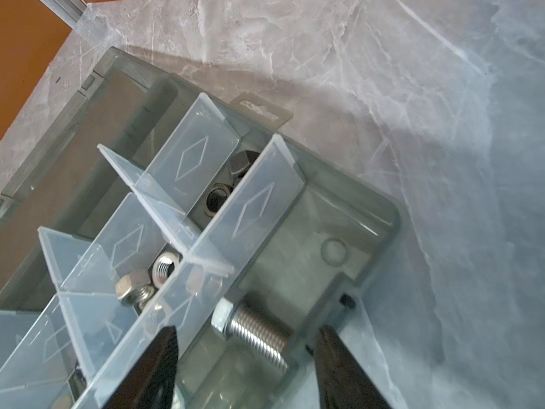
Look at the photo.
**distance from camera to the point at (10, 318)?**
About 206 millimeters.

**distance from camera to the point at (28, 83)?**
About 451 millimeters.

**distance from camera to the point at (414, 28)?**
About 191 millimeters.

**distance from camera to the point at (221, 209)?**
About 132 millimeters.

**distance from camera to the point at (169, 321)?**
About 149 millimeters.

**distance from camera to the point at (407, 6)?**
About 198 millimeters.

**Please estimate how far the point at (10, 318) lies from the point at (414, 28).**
About 359 millimeters.

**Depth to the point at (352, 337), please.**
About 152 millimeters.

